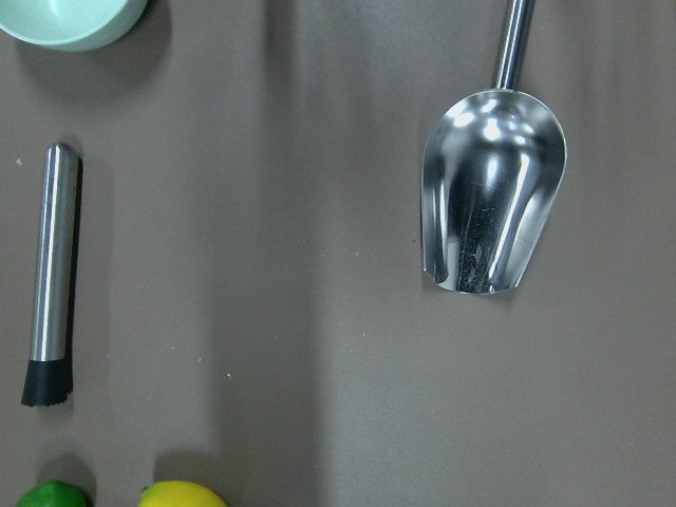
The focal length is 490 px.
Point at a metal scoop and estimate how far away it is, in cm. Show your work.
Position in the image: (493, 166)
Edge pixels: (437, 125), (563, 170)
Span in pixels = √((563 - 437)² + (170 - 125)²) = 134 px
Real span ≈ 9.1 cm
Depth = focal length × real span / span in pixels = 490 × 9.1 / 134 = 33.3 cm
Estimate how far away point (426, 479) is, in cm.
37.7
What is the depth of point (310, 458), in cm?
38.5
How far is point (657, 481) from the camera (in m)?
0.363
